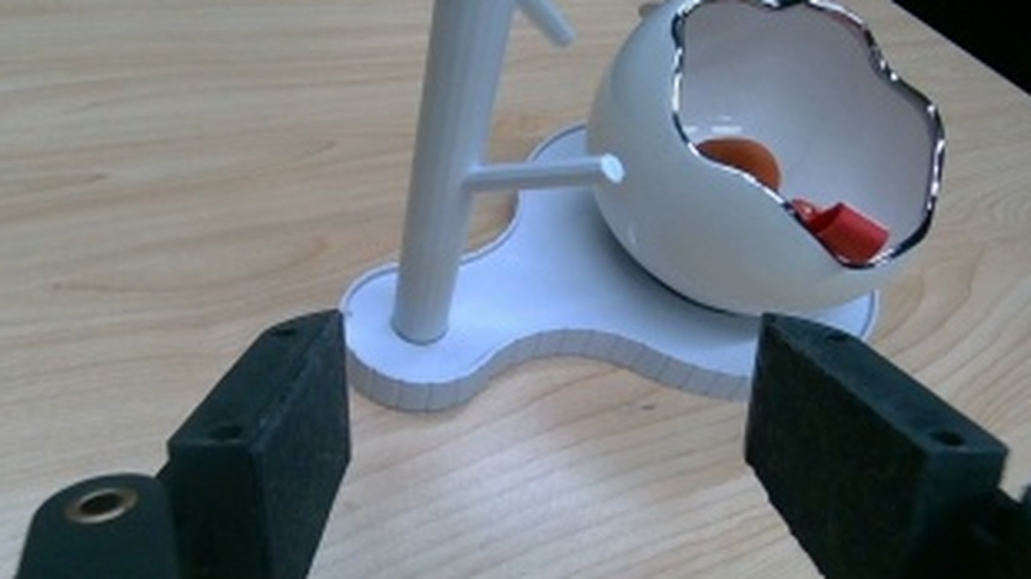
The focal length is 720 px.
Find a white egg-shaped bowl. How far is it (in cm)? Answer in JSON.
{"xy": [749, 61], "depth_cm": 30.6}
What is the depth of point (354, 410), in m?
0.247
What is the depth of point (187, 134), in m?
0.322
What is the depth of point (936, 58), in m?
0.545
